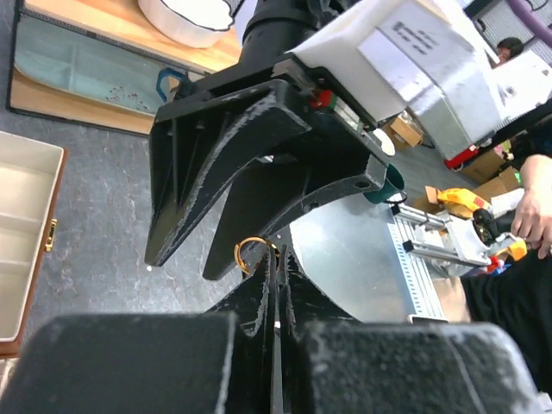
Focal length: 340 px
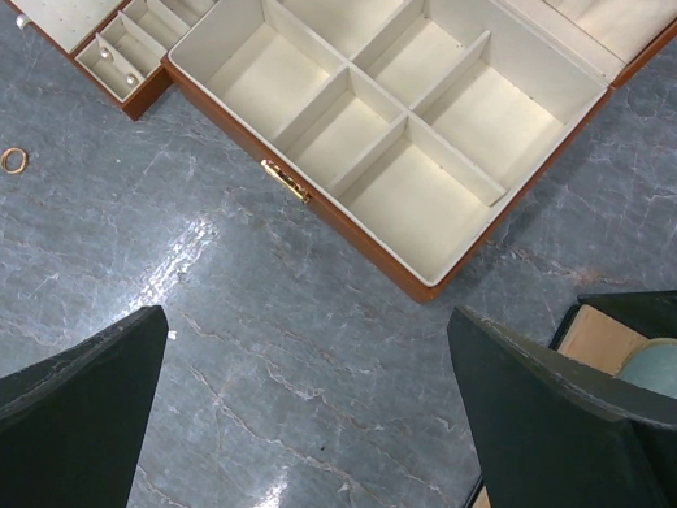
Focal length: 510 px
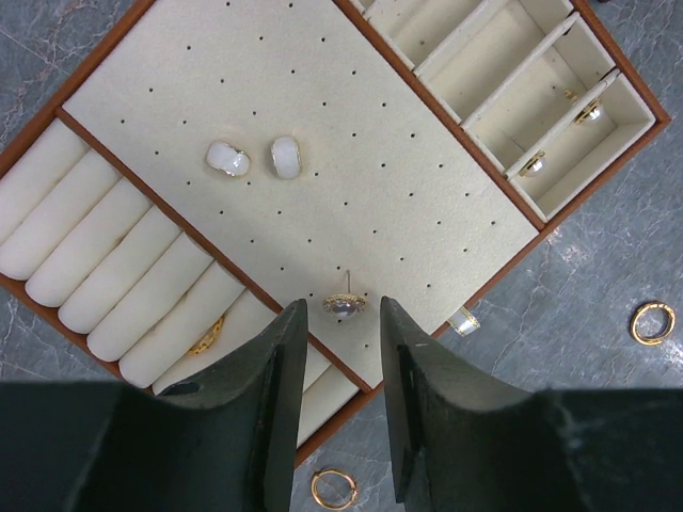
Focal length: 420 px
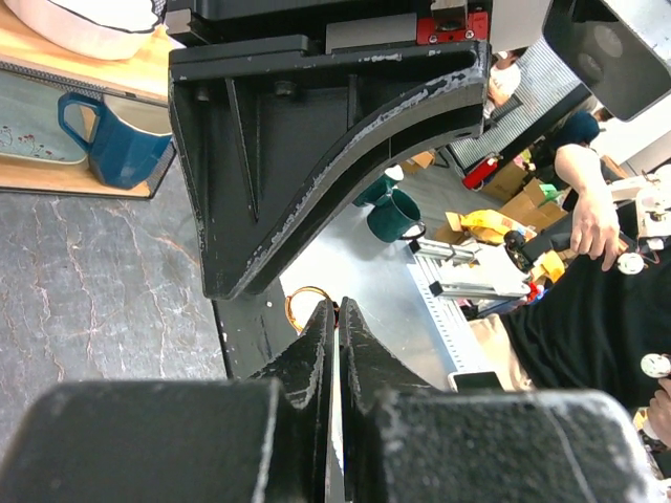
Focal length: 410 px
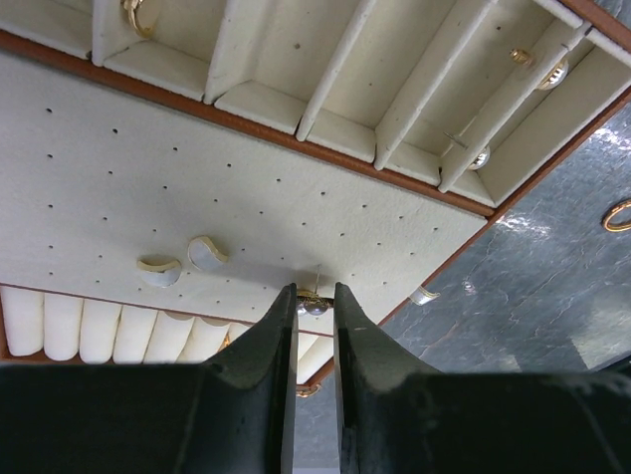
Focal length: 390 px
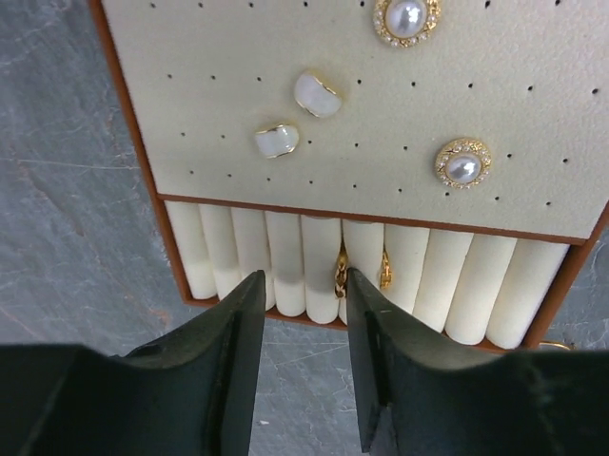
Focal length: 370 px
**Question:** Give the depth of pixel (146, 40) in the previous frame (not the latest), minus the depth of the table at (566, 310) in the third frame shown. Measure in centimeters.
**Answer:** -9.0 cm.

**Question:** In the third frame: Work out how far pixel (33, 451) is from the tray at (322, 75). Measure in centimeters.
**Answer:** 13.4 cm.

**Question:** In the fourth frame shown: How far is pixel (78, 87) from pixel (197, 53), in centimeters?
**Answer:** 35.9 cm.

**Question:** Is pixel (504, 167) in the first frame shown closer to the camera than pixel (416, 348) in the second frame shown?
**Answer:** Nope.

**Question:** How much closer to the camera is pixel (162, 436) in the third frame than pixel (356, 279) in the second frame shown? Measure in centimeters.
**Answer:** 31.7 cm.

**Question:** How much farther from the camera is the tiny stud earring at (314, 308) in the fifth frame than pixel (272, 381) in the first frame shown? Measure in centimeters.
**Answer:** 7.5 cm.

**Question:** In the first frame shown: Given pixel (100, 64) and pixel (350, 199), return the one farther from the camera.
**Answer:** Pixel (350, 199).

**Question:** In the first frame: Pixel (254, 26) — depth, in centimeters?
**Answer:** 17.8 cm.

